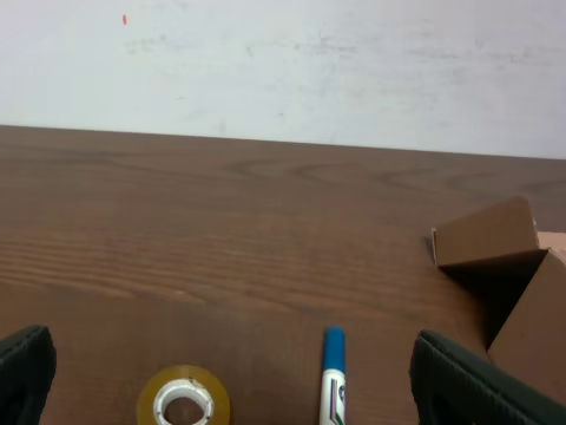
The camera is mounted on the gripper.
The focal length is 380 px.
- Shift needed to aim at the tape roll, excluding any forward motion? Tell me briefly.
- The offset is 2.7 cm left and 12.8 cm down.
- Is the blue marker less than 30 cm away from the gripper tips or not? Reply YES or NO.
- YES.
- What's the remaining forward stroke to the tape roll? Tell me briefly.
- 9.8 cm ahead.
